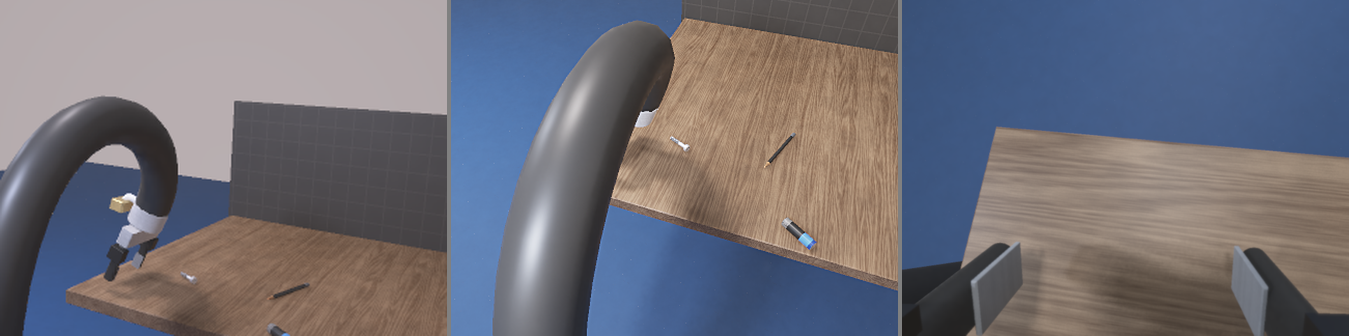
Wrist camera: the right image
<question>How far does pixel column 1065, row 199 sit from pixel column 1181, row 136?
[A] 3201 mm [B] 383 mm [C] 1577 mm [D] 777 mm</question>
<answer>D</answer>
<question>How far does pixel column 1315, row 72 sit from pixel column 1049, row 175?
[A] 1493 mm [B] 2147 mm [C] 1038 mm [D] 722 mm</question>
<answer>C</answer>
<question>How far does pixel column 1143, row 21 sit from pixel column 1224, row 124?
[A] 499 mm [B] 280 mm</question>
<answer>A</answer>
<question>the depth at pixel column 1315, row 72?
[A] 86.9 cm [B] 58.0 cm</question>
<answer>A</answer>
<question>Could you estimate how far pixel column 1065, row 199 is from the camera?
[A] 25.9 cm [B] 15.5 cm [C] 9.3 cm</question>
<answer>B</answer>
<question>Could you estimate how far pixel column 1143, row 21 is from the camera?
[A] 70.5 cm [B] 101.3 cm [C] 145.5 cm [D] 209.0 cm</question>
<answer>B</answer>
